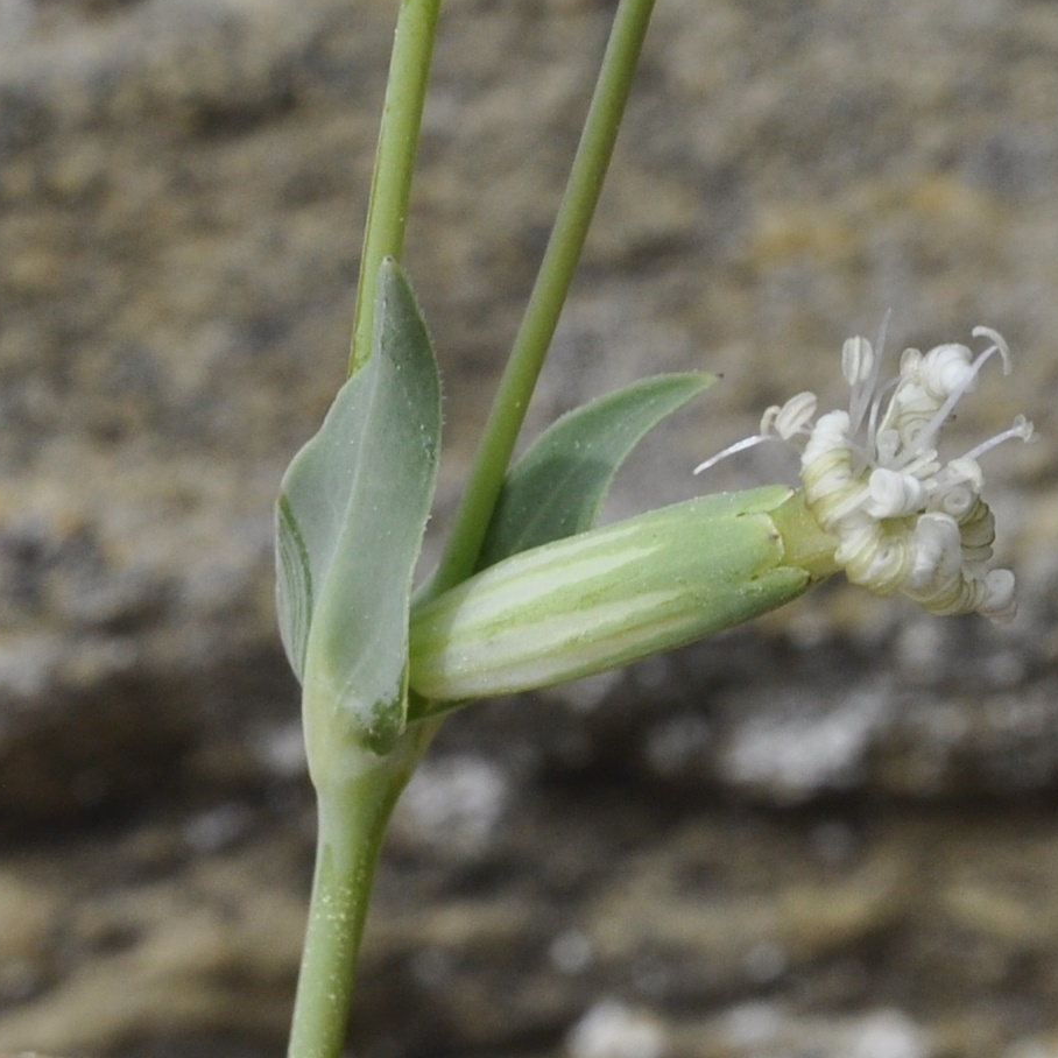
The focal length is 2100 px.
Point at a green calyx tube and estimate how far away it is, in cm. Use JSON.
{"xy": [614, 597], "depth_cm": 6.0}
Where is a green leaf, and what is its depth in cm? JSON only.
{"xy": [362, 524], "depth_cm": 6.0}
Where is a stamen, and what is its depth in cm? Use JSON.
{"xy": [956, 394], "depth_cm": 6.3}
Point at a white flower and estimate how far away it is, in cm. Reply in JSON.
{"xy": [902, 478], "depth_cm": 6.0}
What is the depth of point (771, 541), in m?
0.060
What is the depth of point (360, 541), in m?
0.060
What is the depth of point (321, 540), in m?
0.062
